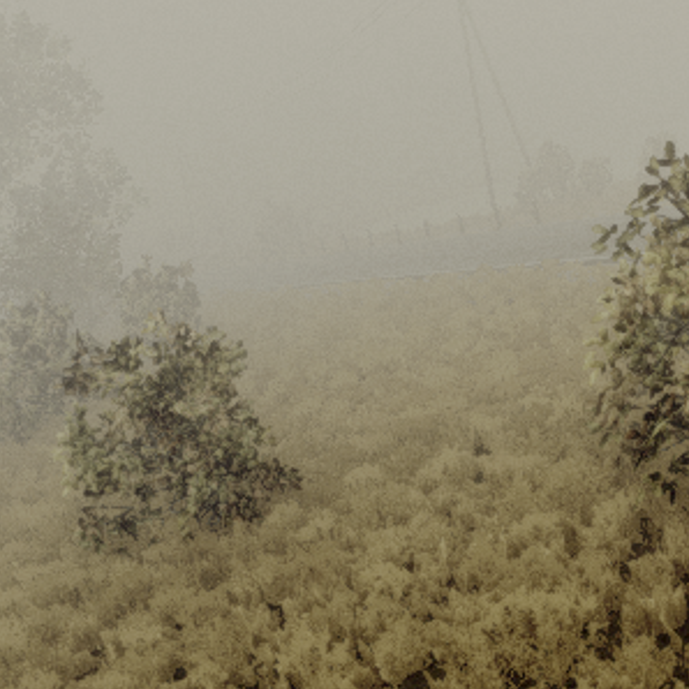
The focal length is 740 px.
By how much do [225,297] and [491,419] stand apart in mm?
26370

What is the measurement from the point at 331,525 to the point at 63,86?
1098 inches

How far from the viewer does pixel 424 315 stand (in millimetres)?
20665

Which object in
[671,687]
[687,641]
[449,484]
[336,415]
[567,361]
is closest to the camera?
[671,687]

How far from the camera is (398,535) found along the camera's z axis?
329 inches

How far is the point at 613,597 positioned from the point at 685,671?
100 centimetres

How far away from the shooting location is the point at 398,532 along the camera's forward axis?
8169 mm

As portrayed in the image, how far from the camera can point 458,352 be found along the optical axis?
598 inches

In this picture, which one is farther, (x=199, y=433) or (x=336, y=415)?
(x=336, y=415)

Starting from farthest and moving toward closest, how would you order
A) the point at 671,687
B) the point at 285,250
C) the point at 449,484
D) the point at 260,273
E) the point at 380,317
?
the point at 285,250 > the point at 260,273 > the point at 380,317 > the point at 449,484 > the point at 671,687

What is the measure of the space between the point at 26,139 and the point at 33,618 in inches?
1077

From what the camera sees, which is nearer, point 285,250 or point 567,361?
point 567,361

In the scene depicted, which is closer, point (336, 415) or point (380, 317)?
point (336, 415)

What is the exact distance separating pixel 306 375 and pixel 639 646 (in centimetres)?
1232

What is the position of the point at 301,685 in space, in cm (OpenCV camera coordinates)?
(-38, 298, 614)

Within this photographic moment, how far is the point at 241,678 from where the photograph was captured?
22.3 feet

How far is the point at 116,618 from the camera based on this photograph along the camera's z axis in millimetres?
8705

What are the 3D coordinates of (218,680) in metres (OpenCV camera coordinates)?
(-1.18, 3.14, 6.66)

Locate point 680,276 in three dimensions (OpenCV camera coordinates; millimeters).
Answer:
(2795, -554, 6020)

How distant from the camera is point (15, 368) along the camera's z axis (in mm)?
20865

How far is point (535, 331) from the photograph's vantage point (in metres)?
14.4

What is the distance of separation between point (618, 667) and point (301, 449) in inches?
289
